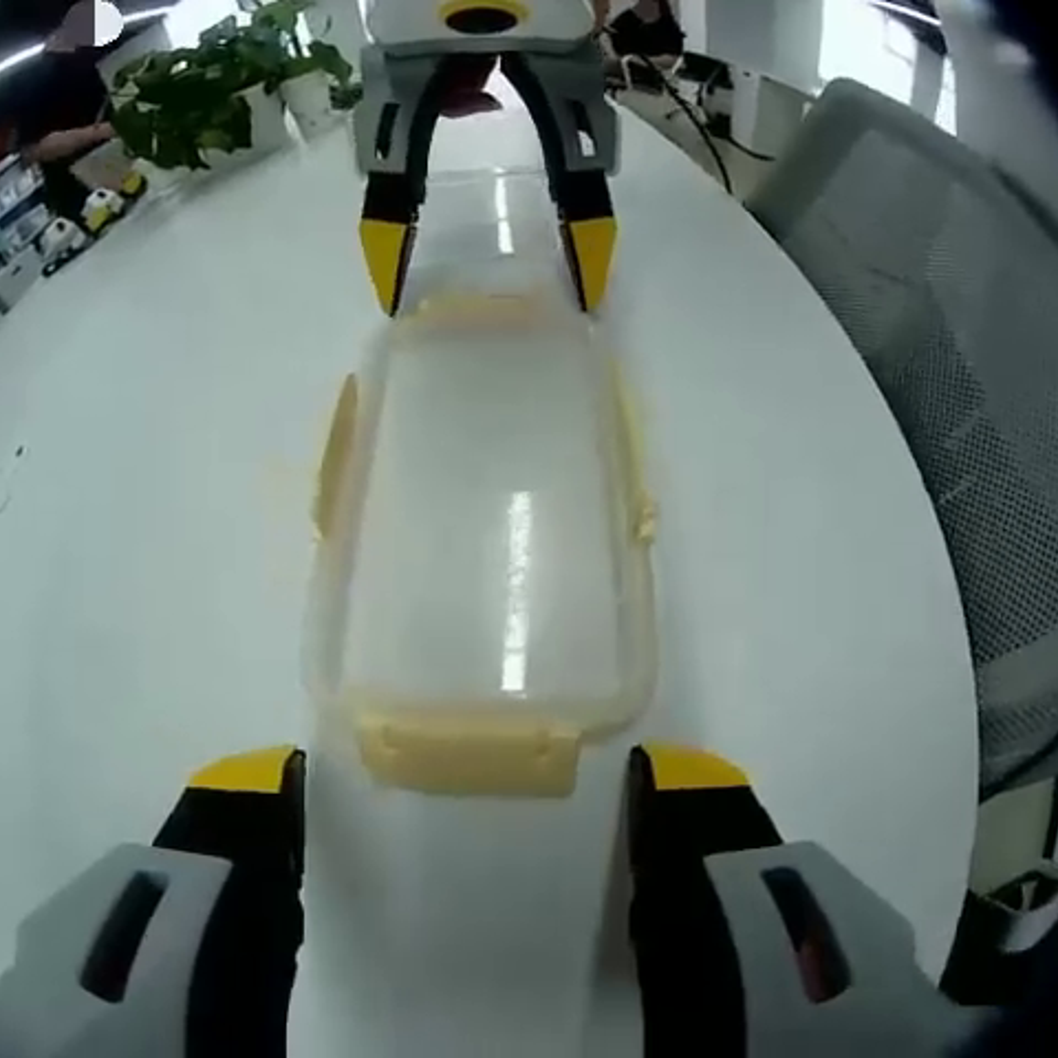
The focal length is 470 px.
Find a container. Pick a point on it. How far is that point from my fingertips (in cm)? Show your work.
Where the fingertips would meet: pixel (481, 713), depth ~ 12.4 cm
Container: pixel (481, 622), depth ~ 14.3 cm
Forward = object depth - fingertip depth = 14.3 - 12.4 = 1.9 cm
Right of the fingertips ~ 0.0 cm
Down from the fingertips ~ -2.3 cm
Total distance = sqrt(forward**2 + right**2 + down**2) = sqrt(1.9**2 + 0.0**2 + (-2.3)**2) = 3.0 cm
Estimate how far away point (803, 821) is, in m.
0.101
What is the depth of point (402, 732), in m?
0.129
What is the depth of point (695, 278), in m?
0.213
